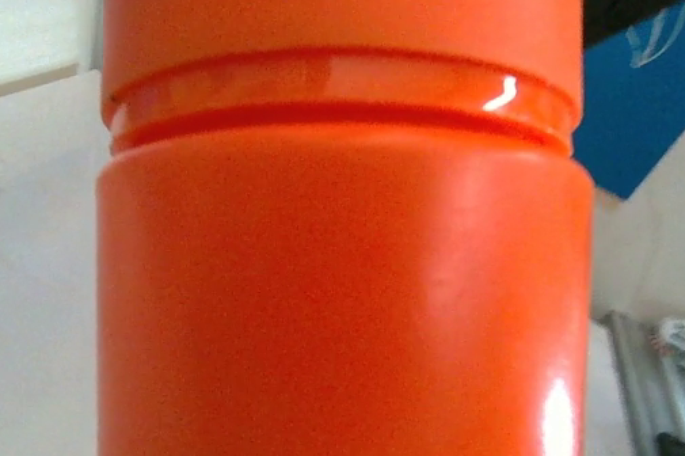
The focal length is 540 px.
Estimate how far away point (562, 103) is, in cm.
5.7
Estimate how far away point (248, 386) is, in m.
0.049
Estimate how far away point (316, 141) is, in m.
0.047
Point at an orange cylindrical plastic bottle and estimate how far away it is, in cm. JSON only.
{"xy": [345, 198], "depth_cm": 4.7}
